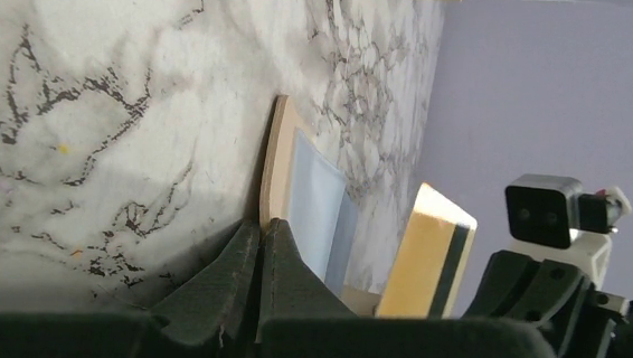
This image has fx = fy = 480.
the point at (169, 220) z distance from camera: 10.6 centimetres.
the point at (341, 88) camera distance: 23.4 centimetres.
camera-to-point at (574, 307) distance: 27.7 centimetres.
